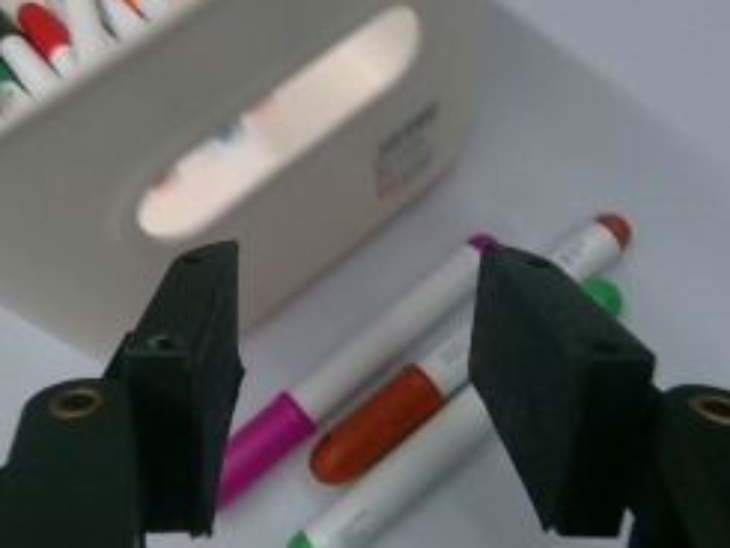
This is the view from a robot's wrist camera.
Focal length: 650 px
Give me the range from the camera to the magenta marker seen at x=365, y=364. 21.9 centimeters
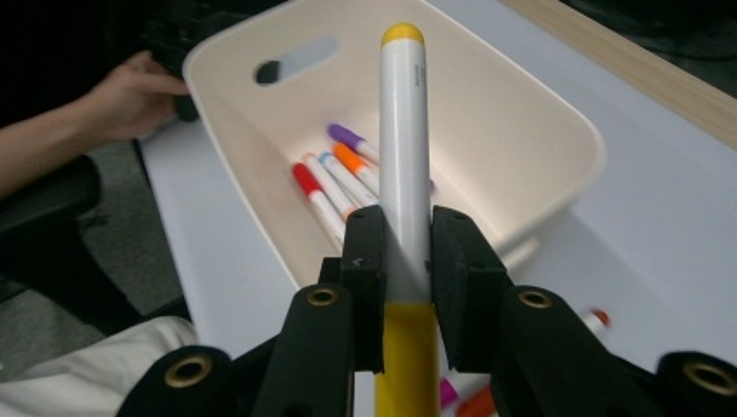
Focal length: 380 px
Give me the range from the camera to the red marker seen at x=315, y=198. 35.2 centimeters
